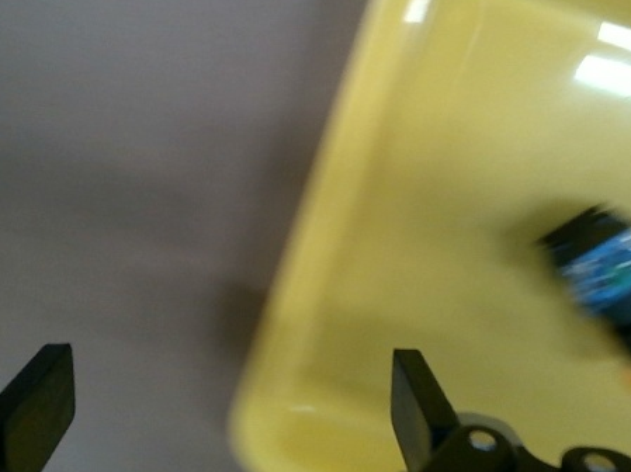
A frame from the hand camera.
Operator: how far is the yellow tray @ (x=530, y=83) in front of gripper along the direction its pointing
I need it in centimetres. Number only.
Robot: 7.5
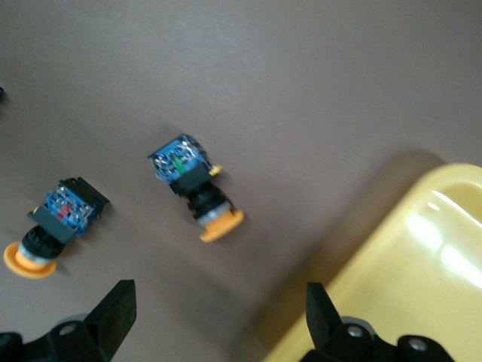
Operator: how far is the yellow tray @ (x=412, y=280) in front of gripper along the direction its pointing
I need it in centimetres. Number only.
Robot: 8.2
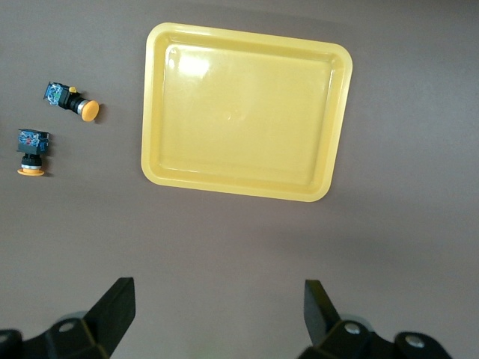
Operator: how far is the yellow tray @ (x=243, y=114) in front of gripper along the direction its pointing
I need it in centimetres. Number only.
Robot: 36.3
